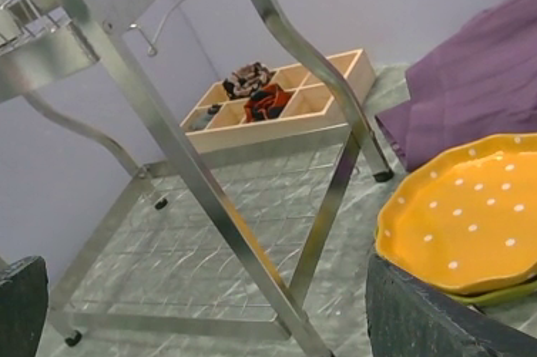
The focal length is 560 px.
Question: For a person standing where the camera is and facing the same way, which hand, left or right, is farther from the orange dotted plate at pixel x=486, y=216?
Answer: Left

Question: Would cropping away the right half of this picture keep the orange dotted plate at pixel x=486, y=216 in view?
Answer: No

